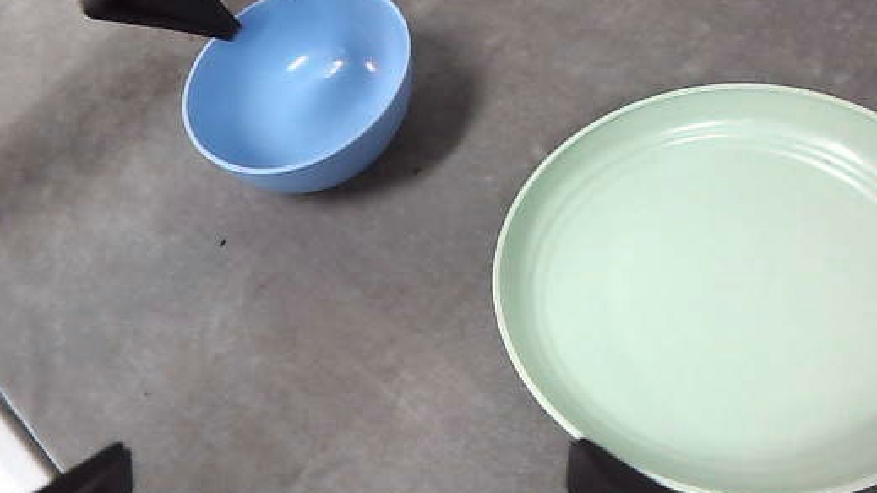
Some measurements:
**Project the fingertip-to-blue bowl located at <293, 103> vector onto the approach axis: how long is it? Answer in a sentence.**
The along-axis distance from the fingertips to the blue bowl located at <293, 103> works out to 38 cm.

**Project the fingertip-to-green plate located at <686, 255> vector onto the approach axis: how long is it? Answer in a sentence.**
The along-axis distance from the fingertips to the green plate located at <686, 255> works out to 23 cm.

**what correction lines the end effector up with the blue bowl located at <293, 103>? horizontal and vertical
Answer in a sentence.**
For a straight-on approach to the blue bowl located at <293, 103>, shift the end effector 4 cm to the left and 0 cm up.

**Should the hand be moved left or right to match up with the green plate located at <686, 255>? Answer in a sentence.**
Measured against the claw, the green plate located at <686, 255> lies right.

